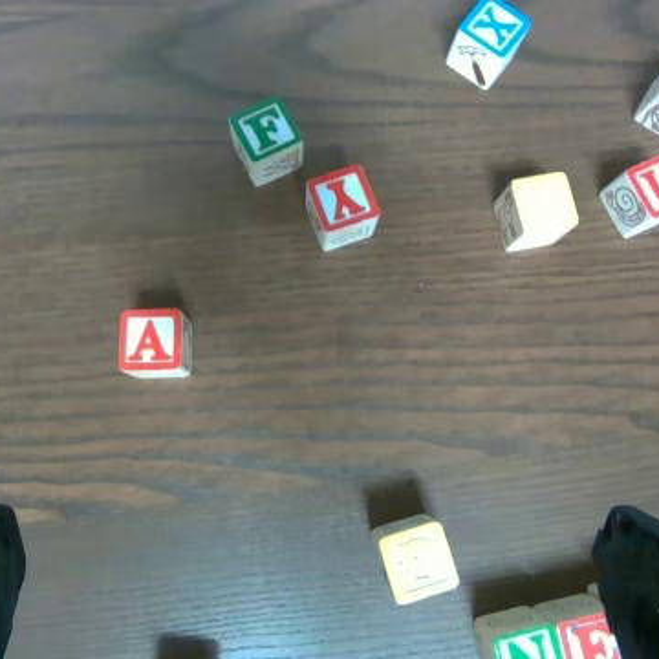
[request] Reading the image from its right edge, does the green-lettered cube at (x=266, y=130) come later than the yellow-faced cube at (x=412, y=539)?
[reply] Yes.
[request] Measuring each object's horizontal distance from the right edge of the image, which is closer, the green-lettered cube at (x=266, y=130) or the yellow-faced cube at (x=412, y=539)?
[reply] The yellow-faced cube.
